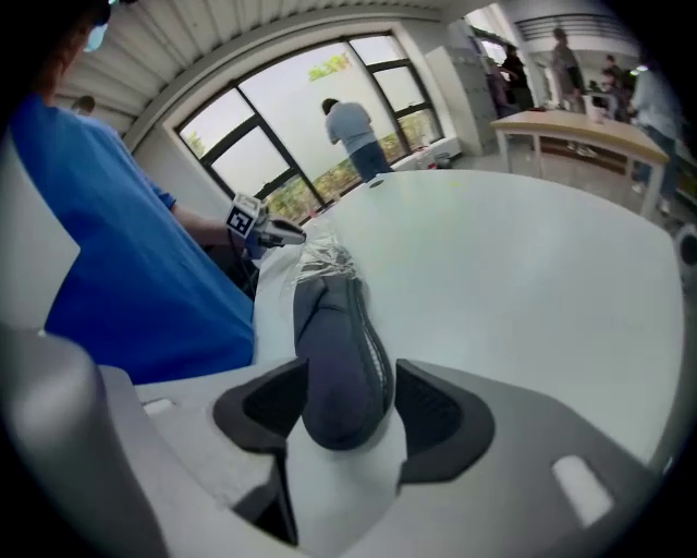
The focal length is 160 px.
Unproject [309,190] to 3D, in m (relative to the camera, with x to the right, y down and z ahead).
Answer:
(-0.553, -1.244, 2.092)

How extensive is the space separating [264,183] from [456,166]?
2.938 m

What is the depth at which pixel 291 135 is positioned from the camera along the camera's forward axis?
166.8cm

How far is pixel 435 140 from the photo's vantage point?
86.44 inches

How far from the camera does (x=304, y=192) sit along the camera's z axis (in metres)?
2.123

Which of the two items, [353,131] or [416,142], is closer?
[353,131]

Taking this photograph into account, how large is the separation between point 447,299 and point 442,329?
0.033m

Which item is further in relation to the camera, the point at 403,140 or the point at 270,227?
the point at 403,140

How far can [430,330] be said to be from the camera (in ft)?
0.455

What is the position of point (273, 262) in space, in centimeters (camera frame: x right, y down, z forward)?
(-24.9, -5.7, 51.2)

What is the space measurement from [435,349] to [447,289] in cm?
6.5

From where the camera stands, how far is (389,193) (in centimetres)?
40.9

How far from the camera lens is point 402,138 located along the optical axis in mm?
2046

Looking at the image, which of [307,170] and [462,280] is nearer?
[462,280]

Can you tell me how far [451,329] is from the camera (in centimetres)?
12.9

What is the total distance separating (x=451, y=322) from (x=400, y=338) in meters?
0.050

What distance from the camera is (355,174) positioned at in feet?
7.266

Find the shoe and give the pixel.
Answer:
[337,328]
